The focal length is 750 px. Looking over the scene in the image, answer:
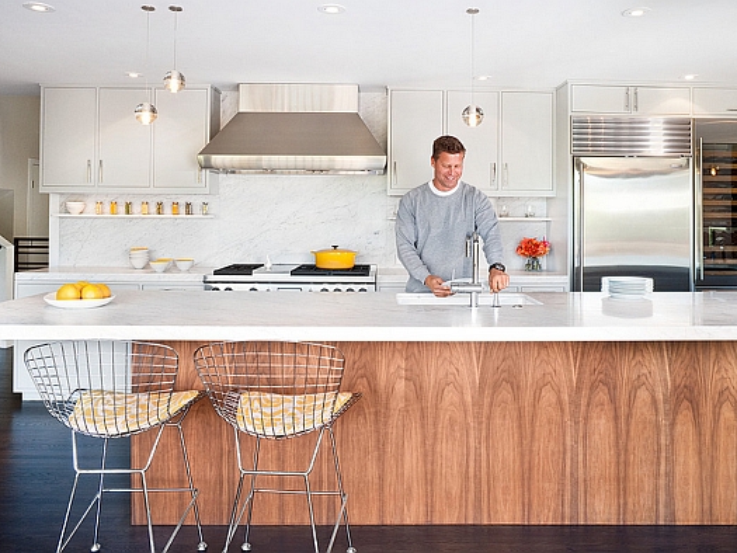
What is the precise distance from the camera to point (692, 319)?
2667 mm

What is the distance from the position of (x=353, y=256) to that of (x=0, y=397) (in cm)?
260

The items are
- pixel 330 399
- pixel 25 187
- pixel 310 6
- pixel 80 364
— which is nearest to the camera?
pixel 330 399

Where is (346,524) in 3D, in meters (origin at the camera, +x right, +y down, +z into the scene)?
(-0.09, 0.96, 2.90)

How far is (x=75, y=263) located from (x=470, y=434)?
4.02 meters

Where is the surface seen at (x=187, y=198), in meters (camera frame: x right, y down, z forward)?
(-1.40, -0.60, 5.81)

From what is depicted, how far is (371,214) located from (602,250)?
1.75 meters

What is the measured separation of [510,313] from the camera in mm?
2875

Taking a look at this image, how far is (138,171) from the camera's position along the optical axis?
5460mm

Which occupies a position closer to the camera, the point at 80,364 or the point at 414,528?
the point at 414,528

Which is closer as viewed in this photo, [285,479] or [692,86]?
[285,479]

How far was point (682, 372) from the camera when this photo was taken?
114 inches

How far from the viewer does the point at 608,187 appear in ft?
16.8

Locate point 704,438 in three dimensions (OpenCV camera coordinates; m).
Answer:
(1.31, 0.63, 2.90)

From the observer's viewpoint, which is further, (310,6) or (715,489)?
(310,6)

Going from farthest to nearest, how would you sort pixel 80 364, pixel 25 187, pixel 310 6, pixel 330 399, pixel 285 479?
1. pixel 25 187
2. pixel 80 364
3. pixel 310 6
4. pixel 285 479
5. pixel 330 399

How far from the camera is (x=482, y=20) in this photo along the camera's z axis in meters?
3.83

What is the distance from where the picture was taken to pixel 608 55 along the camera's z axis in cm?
453

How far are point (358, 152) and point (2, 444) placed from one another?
9.12ft

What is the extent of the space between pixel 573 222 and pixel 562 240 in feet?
0.65

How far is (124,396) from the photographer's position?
8.70 ft

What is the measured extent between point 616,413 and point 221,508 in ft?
5.22

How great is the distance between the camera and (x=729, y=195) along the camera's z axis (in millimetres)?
5182
